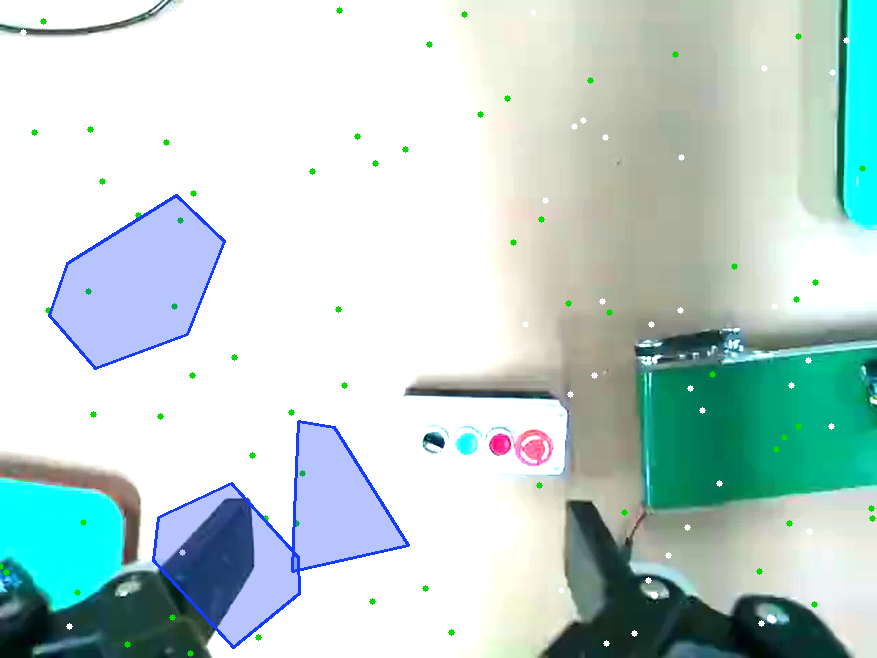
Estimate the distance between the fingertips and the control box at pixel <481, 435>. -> Around 0.388 metres
